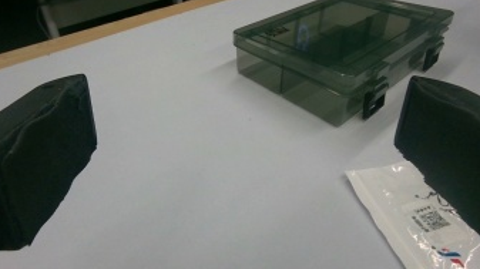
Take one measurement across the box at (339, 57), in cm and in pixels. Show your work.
Physical span ≈ 17.9 cm
Edge pixels: (234, 38), (411, 71)
Span in the image = √((411 - 234)² + (71 - 38)²) = 180 px
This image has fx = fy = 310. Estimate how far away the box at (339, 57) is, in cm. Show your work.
Depth = focal length × physical span / span in the image = 310 × 17.9 / 180 = 30.8 cm
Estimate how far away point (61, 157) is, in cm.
7.1
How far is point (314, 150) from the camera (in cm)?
23.5
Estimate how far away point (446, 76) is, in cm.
31.5
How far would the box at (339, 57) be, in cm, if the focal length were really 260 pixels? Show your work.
Depth = focal length × physical span / span in the image = 260 × 17.9 / 180 = 25.9 cm
